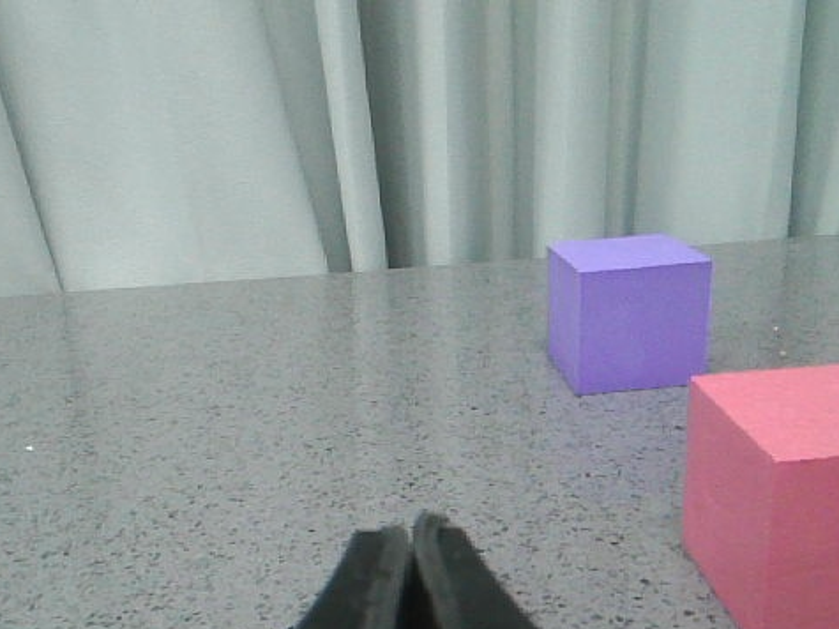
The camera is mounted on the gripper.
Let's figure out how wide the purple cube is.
Somewhere near 0.08 m.
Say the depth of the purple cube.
0.39 m.
